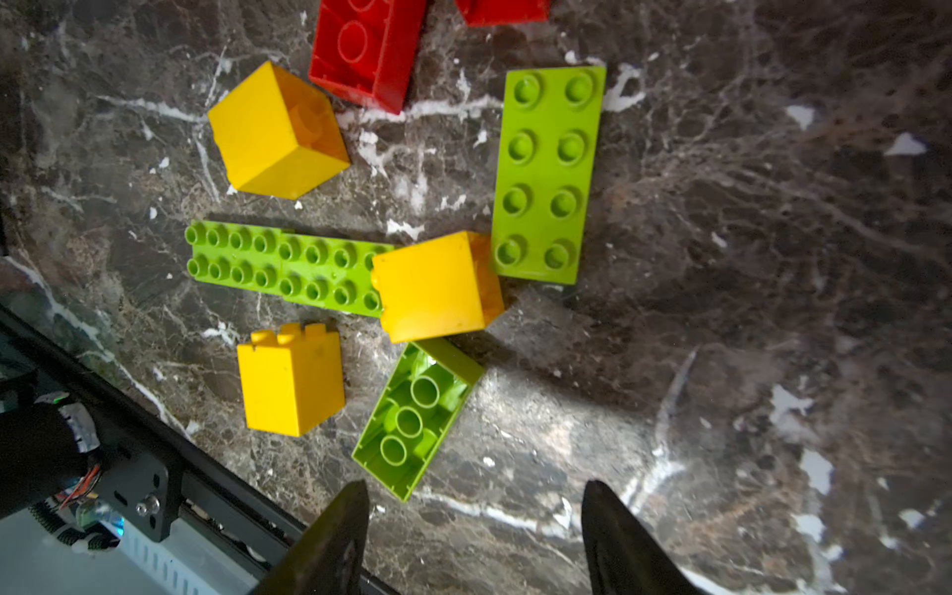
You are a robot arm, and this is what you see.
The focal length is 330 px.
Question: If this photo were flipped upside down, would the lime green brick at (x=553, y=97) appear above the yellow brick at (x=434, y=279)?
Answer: no

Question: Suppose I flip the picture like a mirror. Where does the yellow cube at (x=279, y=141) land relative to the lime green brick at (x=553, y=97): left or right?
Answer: right

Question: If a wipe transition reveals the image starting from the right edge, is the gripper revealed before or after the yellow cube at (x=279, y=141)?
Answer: before

